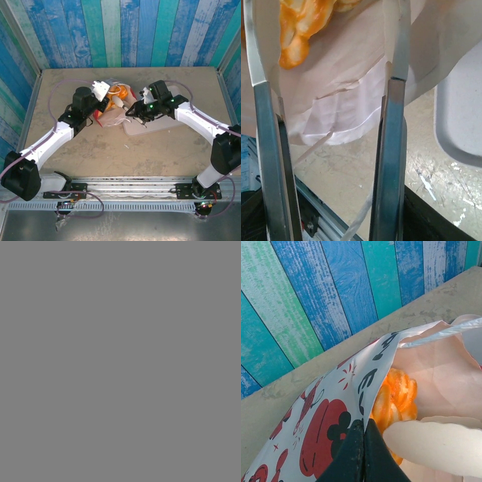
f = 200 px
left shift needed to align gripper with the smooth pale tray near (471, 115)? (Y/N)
N.
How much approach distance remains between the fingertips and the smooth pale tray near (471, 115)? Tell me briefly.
Estimated 104 millimeters.
